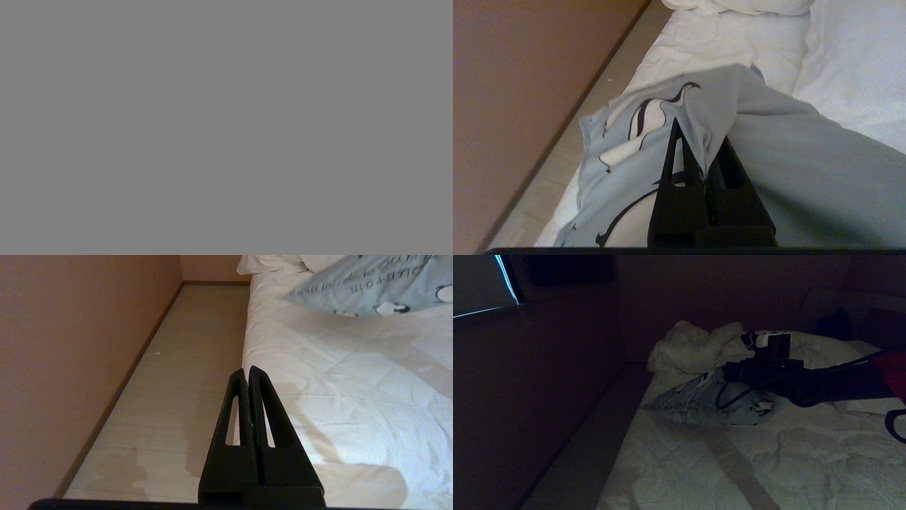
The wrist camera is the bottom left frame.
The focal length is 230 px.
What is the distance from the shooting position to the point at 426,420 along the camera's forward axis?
1.542 ft

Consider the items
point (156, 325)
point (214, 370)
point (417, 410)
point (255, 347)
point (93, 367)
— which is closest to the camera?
point (417, 410)

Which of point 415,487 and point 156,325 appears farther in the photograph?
point 156,325

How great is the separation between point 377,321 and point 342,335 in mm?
172

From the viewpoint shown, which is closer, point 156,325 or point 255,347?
point 255,347

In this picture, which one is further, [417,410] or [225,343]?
[225,343]

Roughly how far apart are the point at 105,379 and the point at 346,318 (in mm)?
1115

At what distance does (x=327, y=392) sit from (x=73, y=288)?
3.352ft

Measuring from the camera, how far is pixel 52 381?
85.3cm

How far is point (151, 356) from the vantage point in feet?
5.071

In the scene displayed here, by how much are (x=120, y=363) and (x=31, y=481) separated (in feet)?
2.223

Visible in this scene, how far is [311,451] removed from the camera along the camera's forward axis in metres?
0.443

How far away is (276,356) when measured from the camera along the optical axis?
2.054 ft

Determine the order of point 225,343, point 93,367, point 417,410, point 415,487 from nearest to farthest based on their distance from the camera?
point 415,487, point 417,410, point 93,367, point 225,343

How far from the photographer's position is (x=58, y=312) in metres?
0.861

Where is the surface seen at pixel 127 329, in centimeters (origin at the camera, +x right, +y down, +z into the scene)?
(-58.5, -33.4, 134.8)

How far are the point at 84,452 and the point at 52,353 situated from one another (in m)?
0.471

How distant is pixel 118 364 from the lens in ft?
4.204

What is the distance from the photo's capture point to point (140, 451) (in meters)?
1.082

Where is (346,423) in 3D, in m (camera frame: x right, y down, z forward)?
(0.242, 0.076, 0.470)

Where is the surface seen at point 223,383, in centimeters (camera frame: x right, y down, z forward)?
(-2.8, -1.7, 137.8)

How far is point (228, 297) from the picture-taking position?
6.805 feet

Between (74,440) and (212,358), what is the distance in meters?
0.881
